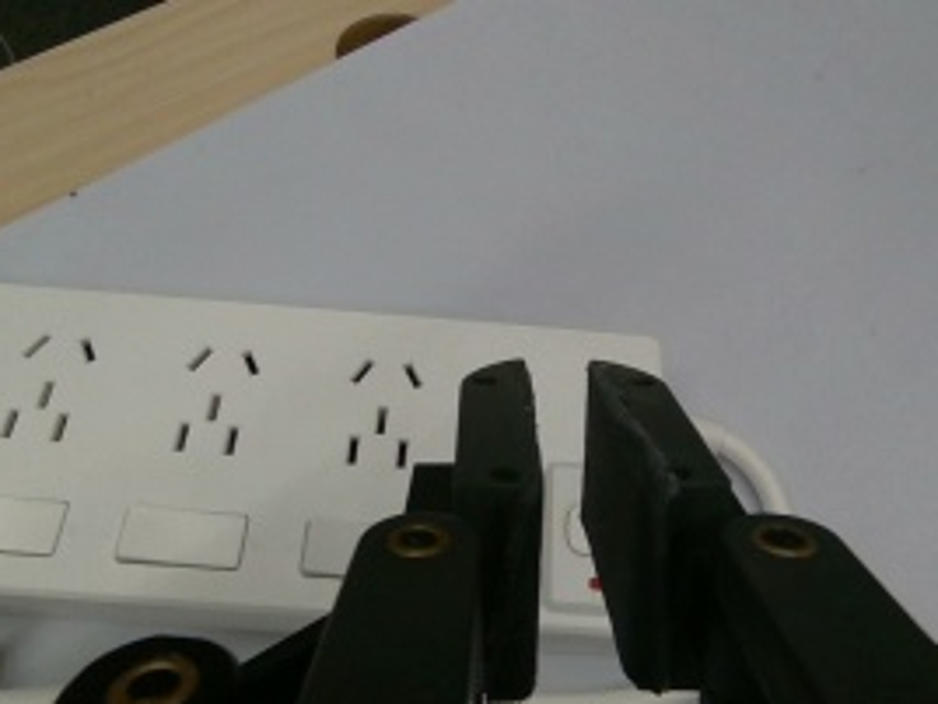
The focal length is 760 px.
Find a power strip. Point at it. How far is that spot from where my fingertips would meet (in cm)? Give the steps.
Where the fingertips would meet: at (569, 471), depth ~ 11.4 cm
Power strip: at (131, 457), depth ~ 19.2 cm
Ahead = object depth - fingertip depth = 19.2 - 11.4 = 7.8 cm
Right of the fingertips ~ -10.4 cm
Down from the fingertips ~ 0.2 cm
Distance = sqrt(ahead**2 + right**2 + down**2) = sqrt(7.8**2 + (-10.4)**2 + 0.2**2) = 13.0 cm
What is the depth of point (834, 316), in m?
0.257
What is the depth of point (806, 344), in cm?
25.1
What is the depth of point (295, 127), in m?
0.279
